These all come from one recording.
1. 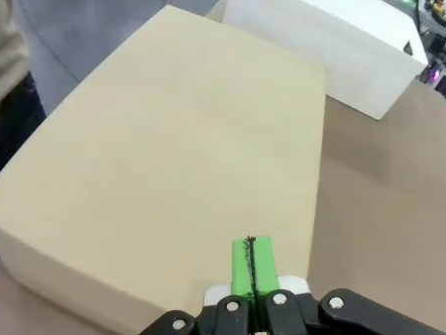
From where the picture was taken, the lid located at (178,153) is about 25.7 centimetres away.
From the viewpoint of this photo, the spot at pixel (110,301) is 20.5 centimetres away.
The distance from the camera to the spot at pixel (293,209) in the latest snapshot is 25.6 centimetres.
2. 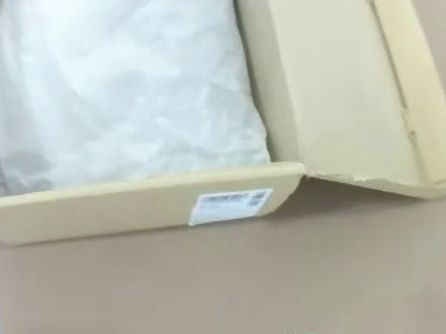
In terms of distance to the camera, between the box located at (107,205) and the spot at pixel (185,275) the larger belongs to the spot at pixel (185,275).
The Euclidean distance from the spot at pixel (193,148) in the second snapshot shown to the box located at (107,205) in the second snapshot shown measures 6.4 centimetres.
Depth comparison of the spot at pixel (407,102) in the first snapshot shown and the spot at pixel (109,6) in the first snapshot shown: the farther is the spot at pixel (109,6) in the first snapshot shown.
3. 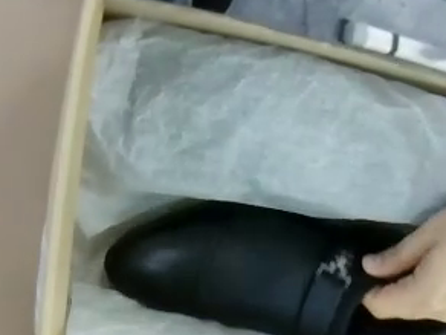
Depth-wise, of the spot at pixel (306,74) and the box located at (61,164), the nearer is the box located at (61,164).
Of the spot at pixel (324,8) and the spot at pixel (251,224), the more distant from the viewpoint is the spot at pixel (324,8).
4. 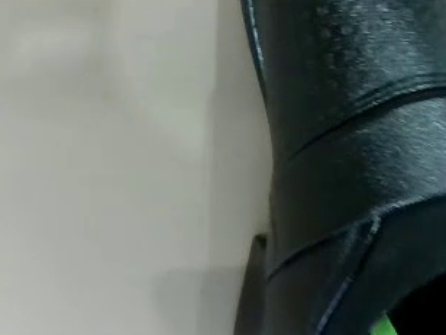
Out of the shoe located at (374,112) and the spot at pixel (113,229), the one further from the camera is the spot at pixel (113,229).
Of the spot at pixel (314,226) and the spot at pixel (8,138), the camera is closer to the spot at pixel (314,226).
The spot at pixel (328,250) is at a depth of 12.0 centimetres.
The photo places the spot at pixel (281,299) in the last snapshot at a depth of 13.5 centimetres.
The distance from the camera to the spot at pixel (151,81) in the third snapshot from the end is 29.9 centimetres.
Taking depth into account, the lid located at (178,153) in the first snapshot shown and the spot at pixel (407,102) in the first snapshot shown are 63.0 centimetres apart.
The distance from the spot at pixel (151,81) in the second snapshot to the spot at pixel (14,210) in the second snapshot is 11.8 centimetres.
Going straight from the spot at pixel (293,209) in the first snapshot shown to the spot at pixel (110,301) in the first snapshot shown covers 14.2 centimetres.
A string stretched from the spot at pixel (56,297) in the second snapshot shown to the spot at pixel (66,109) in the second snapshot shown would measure 14.6 centimetres.
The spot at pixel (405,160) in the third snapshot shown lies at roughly 35.8 centimetres from the camera.
